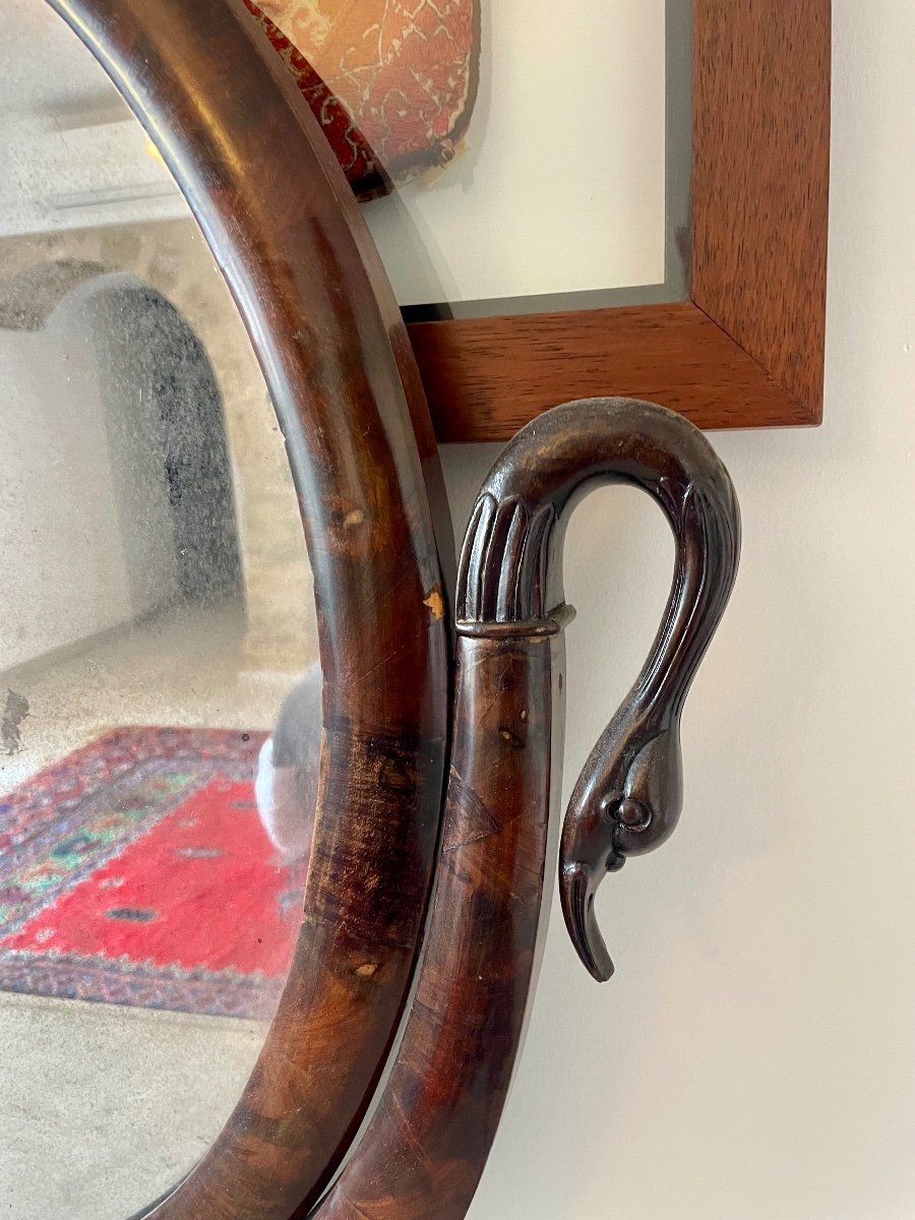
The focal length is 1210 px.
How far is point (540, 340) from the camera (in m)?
0.51
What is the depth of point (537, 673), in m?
0.47
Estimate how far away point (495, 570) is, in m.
0.46
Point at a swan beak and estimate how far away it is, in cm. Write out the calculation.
Location: (585, 920)
Opposite edges: (569, 864), (600, 982)
Size in pixels = sqrt((600 - 569)^2 + (982 - 864)^2) = 122 px
Physical size: about 4.8 cm
Depth = focal length * physical size / size in pixels = 1210 * 4.8 / 122 = 47.6 cm
